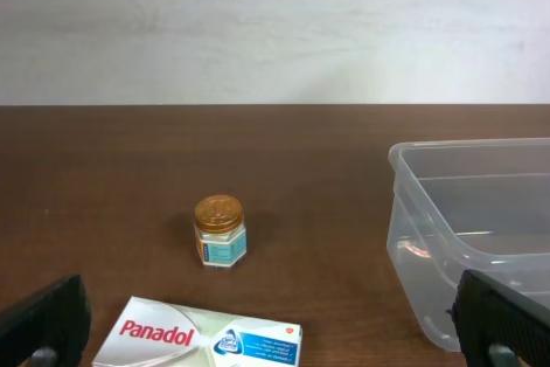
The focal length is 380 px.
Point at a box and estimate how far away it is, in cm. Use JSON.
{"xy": [197, 339], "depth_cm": 23.6}
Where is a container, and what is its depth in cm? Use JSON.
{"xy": [519, 158], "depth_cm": 32.6}
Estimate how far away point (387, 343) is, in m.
0.266
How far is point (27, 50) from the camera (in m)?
0.577
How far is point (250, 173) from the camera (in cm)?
45.1
